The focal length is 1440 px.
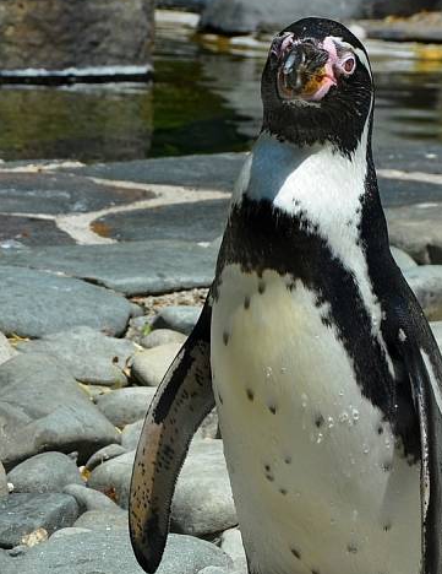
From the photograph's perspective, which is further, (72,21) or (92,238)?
(72,21)

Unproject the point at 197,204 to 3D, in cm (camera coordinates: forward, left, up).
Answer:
(636, 10, 36)

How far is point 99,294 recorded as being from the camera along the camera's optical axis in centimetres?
499

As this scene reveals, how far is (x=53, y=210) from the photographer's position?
20.4 feet

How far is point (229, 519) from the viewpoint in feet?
11.6

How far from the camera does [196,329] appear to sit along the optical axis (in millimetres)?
2788

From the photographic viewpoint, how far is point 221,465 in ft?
12.2

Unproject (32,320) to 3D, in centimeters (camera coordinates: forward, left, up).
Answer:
(474, 62, -11)

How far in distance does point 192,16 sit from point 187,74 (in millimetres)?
5373

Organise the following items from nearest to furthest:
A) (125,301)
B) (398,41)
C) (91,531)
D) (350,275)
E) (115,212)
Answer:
(350,275) < (91,531) < (125,301) < (115,212) < (398,41)

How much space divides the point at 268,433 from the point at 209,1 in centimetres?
1465

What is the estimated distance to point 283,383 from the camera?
8.16 ft

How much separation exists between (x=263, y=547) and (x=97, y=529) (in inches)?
33.1

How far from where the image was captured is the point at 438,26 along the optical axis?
16.5 m

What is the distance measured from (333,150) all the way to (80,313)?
2461 millimetres

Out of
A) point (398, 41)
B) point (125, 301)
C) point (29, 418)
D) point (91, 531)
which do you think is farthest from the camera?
point (398, 41)

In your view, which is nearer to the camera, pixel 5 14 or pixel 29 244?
pixel 29 244

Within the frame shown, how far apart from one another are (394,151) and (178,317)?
3316 mm

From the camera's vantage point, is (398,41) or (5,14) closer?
(5,14)

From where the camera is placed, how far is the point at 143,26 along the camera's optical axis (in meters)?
11.5

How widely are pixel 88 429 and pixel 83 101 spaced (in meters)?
6.55

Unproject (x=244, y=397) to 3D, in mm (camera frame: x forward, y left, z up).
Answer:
(2553, -41, -197)

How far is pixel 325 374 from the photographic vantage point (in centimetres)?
247
